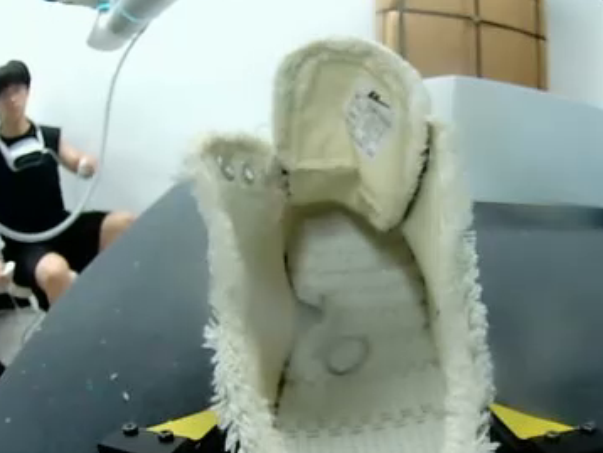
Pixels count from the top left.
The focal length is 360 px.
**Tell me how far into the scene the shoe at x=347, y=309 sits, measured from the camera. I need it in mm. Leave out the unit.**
152

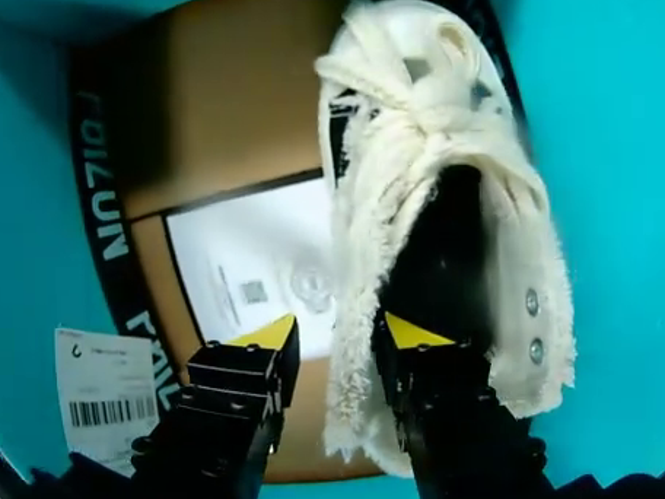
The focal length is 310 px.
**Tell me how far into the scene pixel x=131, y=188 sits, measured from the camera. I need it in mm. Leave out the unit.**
173

